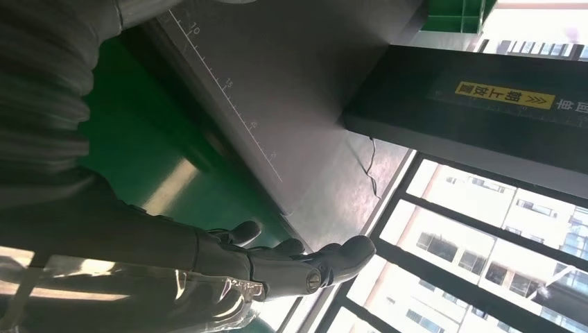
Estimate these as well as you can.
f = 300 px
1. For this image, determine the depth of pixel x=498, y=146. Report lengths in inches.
11.8 inches
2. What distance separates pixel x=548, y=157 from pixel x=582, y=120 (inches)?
2.1 inches
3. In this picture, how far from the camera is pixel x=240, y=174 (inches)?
12.8 inches
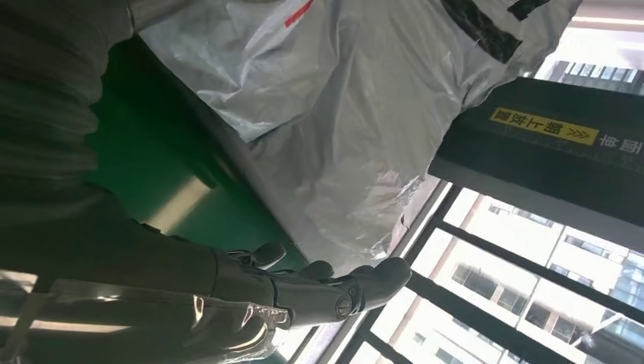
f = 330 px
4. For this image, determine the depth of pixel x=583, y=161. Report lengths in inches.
11.3 inches
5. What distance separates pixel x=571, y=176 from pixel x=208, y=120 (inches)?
12.1 inches
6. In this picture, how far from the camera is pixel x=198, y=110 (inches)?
9.0 inches
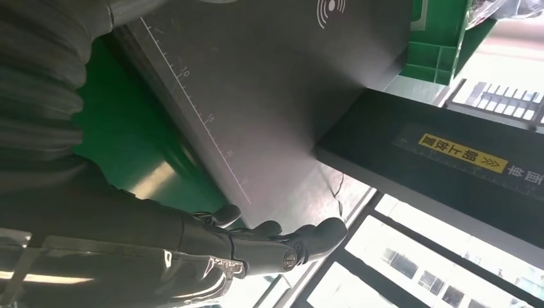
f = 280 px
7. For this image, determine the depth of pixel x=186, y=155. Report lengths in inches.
10.7 inches
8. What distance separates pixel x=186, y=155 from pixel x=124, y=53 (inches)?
4.4 inches
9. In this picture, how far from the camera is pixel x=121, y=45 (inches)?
7.2 inches
